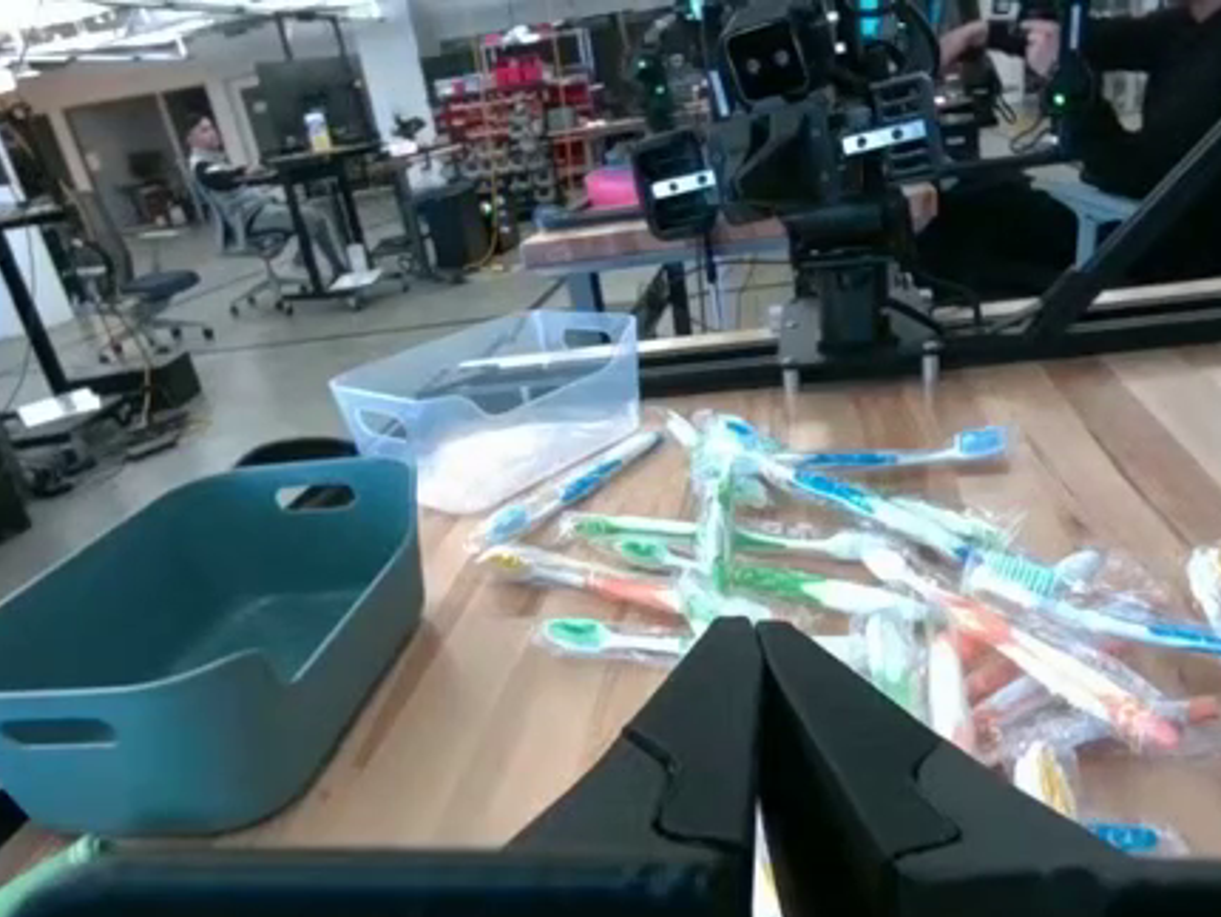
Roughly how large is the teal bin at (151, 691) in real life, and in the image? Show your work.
Real size: about 20.4 cm
Opposite edges: (10, 792), (416, 521)
Size in the image = sqrt((416 - 10)^2 + (792 - 521)^2) = 488 px
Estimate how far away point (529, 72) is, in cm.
506.0
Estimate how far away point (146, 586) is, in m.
0.458
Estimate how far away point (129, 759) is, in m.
0.328
